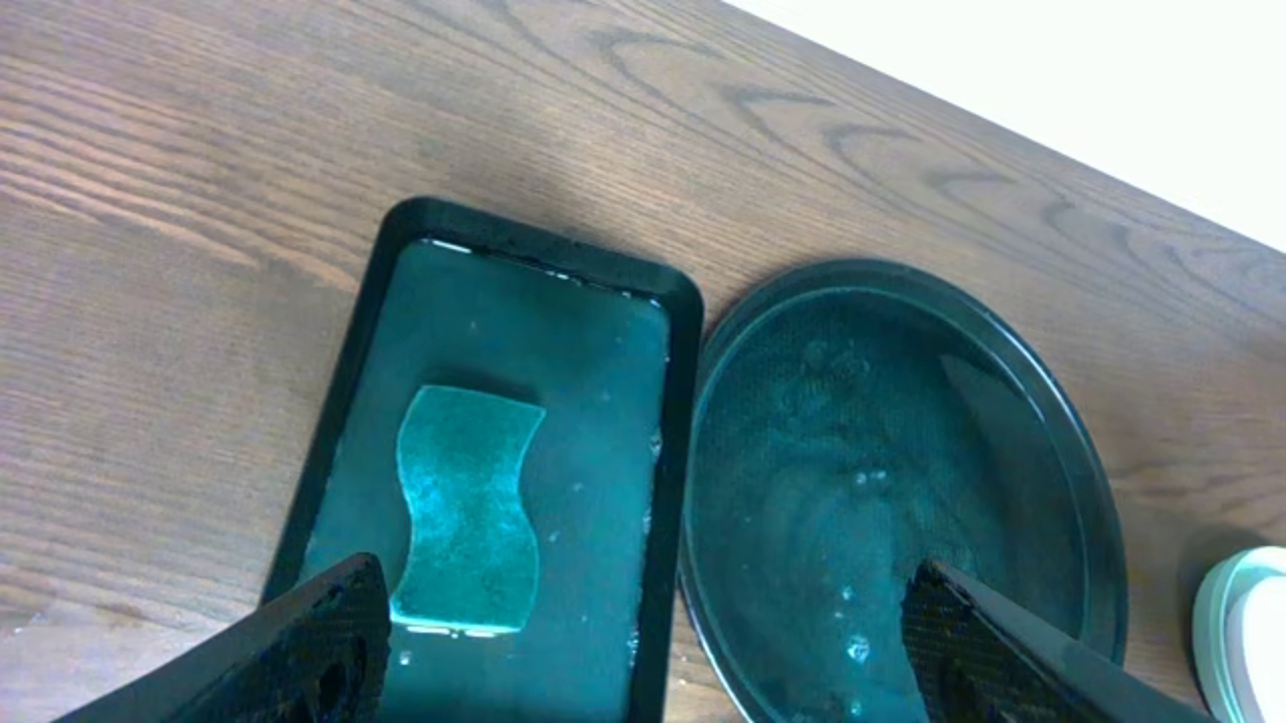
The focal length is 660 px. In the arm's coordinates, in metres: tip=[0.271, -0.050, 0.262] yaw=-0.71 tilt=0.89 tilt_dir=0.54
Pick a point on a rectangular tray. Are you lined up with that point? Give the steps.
Rectangular tray: pixel (654, 663)
Going straight down, the gripper lands at: (460, 607)
Offset right in the image ≈ 0.102 m
Offset up in the image ≈ -0.026 m
Image right, in the arm's axes = (cos(yaw), sin(yaw)) = (cos(-0.71), sin(-0.71)) = (0.758, -0.652)
Image up, in the arm's axes = (-sin(yaw), cos(yaw)) = (0.652, 0.758)
Move = offset right × image right + offset up × image up = 0.102 × (0.758, -0.652) + (-0.026) × (0.652, 0.758) = (0.060, -0.086) m
Target = tip + move = (0.271, -0.050) + (0.060, -0.086) = (0.331, -0.136) m
Distance to move = √(0.060² + (-0.086)²) = 0.105 m
Lined up (within 0.02 m)? 0.105 ≥ 0.02, so no
